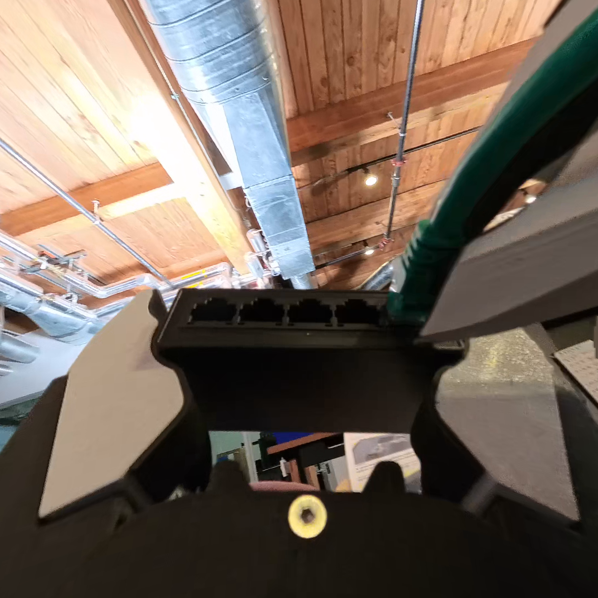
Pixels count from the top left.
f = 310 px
is the green ethernet plug @ column 414, row 274 nearer to camera compared to the spot at column 83, row 334
yes

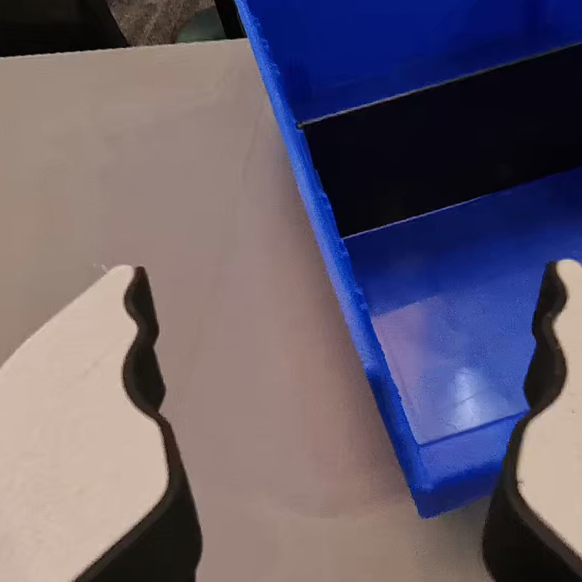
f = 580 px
is the spot at column 63, row 450 nearer to camera compared to the spot at column 285, row 457
yes

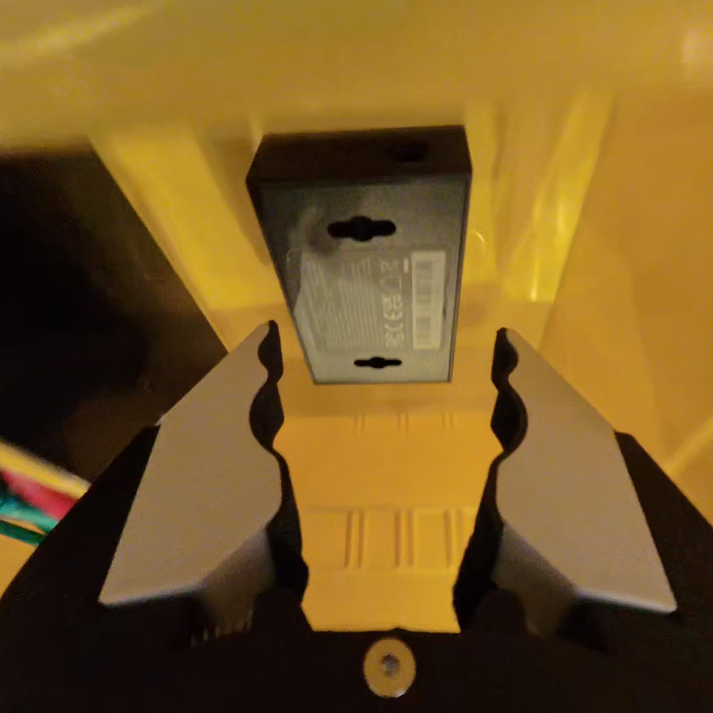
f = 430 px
is the small black rectangular switch @ column 368, row 267 nearer to camera compared to the glossy yellow plastic bin @ column 708, row 189
no

